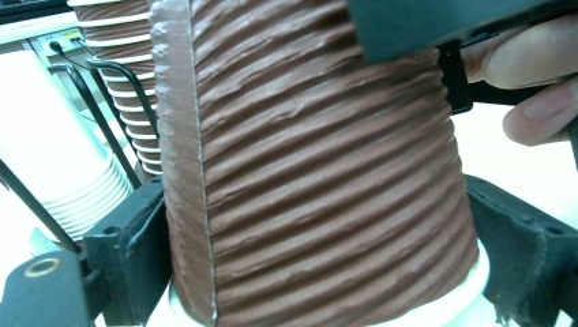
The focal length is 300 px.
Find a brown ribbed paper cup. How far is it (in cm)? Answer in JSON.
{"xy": [319, 214], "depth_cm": 5.2}
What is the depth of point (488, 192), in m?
0.076
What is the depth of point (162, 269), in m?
0.077
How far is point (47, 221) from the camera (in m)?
0.206
